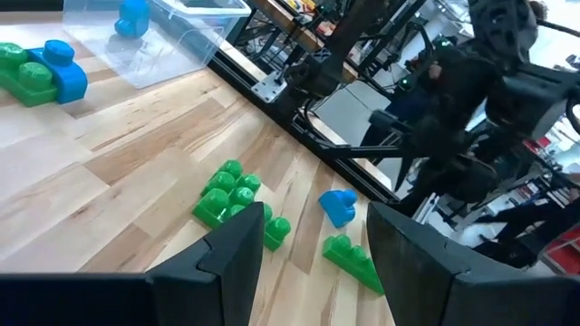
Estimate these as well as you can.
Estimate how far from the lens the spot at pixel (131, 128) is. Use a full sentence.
The distance between the lens and the spot at pixel (131, 128) is 0.389 m.
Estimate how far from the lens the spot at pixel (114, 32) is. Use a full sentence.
The distance between the lens and the spot at pixel (114, 32) is 0.398 m.
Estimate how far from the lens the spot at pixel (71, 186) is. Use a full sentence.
The distance between the lens and the spot at pixel (71, 186) is 0.292 m.
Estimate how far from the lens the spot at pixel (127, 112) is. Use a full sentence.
The distance between the lens and the spot at pixel (127, 112) is 0.402 m.
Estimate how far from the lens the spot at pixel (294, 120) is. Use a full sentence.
The distance between the lens and the spot at pixel (294, 120) is 0.666 m.
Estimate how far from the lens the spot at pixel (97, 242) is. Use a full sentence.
The distance between the lens and the spot at pixel (97, 242) is 0.273 m.
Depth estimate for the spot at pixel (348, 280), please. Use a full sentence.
Along the camera's viewing axis, the spot at pixel (348, 280) is 0.454 m out.
